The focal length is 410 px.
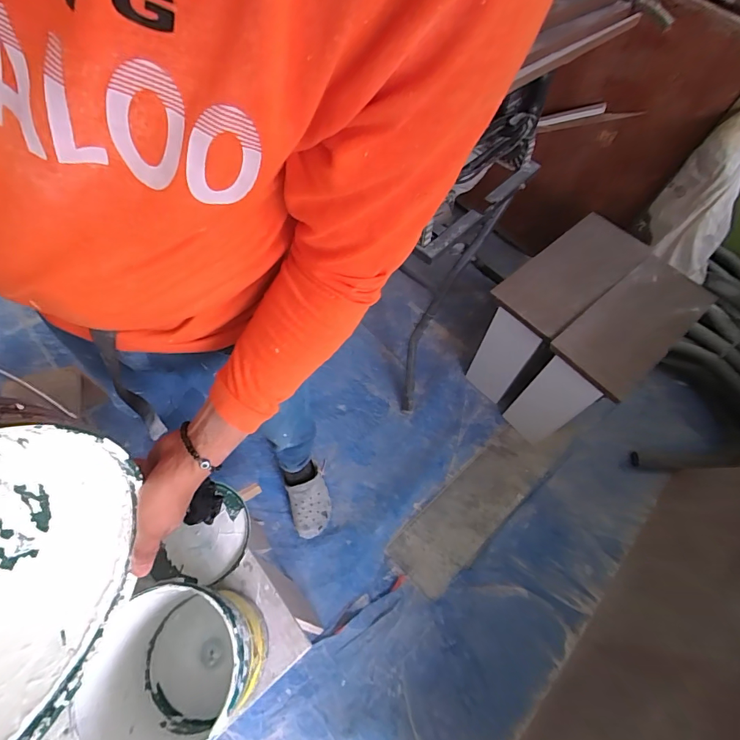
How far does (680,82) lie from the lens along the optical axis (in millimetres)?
893

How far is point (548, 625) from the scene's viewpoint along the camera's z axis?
109.5cm

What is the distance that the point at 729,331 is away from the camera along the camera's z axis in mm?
1348

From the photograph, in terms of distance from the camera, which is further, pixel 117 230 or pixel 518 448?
pixel 518 448

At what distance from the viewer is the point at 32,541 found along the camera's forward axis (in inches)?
16.85

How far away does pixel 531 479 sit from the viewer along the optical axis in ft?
4.13

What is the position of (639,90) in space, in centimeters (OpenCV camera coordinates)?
(63.7, -66.1, 96.4)

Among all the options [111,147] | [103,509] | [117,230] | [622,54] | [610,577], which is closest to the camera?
[111,147]

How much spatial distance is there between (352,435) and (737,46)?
125.5 cm

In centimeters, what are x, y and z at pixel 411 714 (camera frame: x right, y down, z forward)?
(10.2, 83.7, 99.3)

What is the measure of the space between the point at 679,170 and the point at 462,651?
1306 millimetres

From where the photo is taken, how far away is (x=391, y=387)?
138.9 cm

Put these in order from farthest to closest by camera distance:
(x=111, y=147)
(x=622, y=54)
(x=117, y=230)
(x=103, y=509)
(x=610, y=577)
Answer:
(x=610, y=577) > (x=622, y=54) > (x=103, y=509) > (x=117, y=230) > (x=111, y=147)

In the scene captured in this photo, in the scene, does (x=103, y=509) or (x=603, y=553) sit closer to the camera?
(x=103, y=509)

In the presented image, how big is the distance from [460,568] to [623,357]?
0.72 meters

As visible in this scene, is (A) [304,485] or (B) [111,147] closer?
(B) [111,147]

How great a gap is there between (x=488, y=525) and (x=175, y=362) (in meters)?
1.04

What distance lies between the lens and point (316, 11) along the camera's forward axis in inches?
5.93

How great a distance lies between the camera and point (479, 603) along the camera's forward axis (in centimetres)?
111.0

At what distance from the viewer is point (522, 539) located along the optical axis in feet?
4.02

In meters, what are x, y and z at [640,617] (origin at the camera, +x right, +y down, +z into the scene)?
(0.713, 0.652, 1.075)

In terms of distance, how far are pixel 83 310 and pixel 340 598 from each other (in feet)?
3.36

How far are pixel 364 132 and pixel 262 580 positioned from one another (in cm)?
66.6
